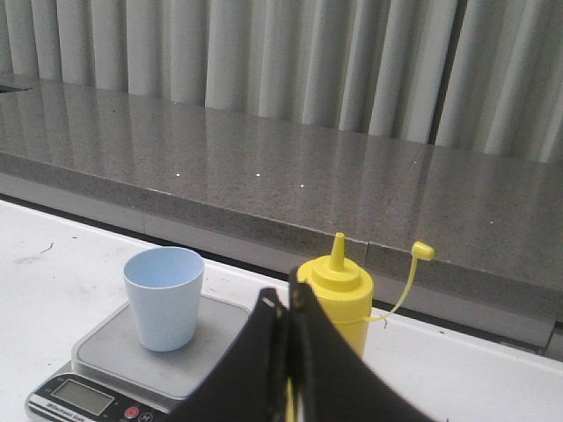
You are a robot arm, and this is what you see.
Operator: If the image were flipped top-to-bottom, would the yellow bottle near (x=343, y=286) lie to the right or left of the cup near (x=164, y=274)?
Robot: right
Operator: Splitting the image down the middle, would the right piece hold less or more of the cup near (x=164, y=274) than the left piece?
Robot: less
